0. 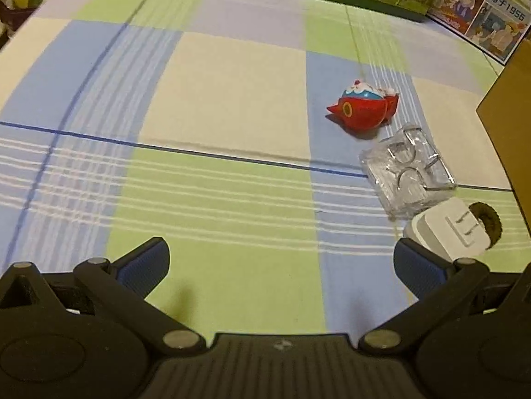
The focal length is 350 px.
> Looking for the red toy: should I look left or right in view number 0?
right
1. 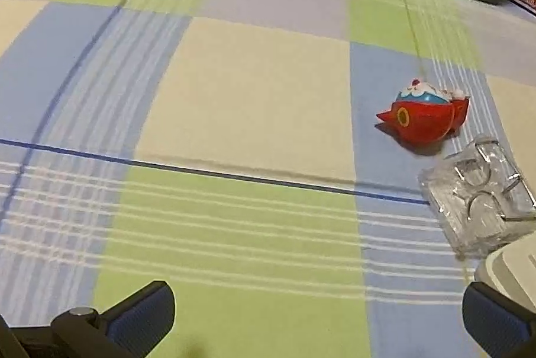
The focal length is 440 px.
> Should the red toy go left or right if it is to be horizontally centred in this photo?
left
